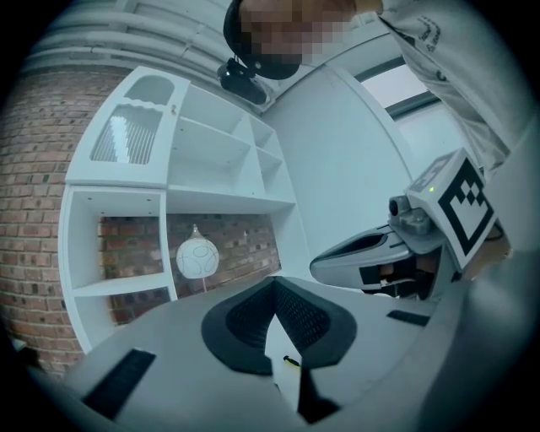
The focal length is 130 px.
Guess how far pixel 335,162 is from the lens. Tell me briefly.
It's roughly 90.0cm from the lens.

Judging from the image, how far is pixel 298,97 from pixel 234,199? Tell me briefly.
143.6cm

How far does the camera sit from pixel 234,199? Tell me briefly.
I'd say 51.6cm.

How much more depth does pixel 279,202 have than pixel 215,257? Tell me briefly.
It's 34.6cm deeper.

Which object lies further away from the lens, pixel 242,180 or pixel 331,99? Tell me briefly.
Probably pixel 331,99.

